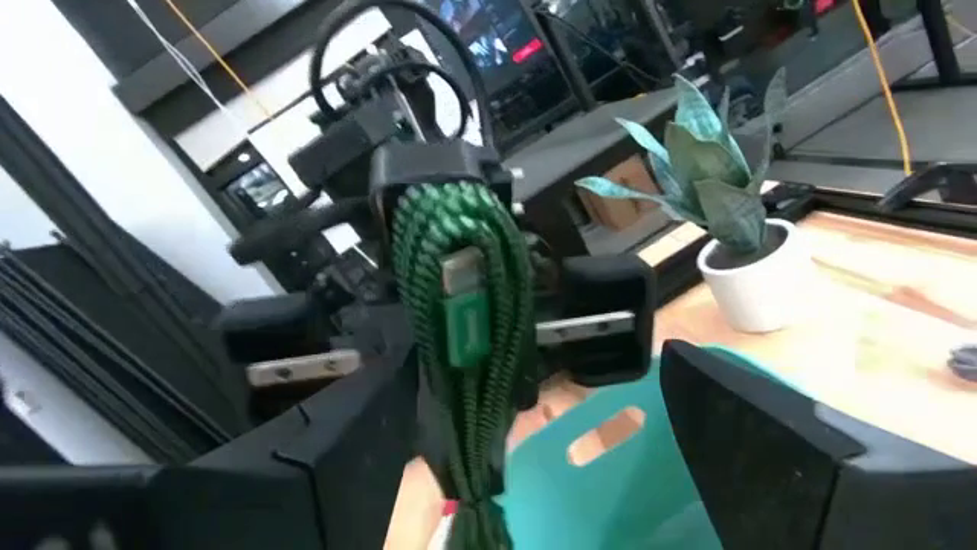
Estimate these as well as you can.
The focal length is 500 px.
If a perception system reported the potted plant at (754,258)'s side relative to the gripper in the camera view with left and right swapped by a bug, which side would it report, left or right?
left

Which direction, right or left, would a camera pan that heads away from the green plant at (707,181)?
left

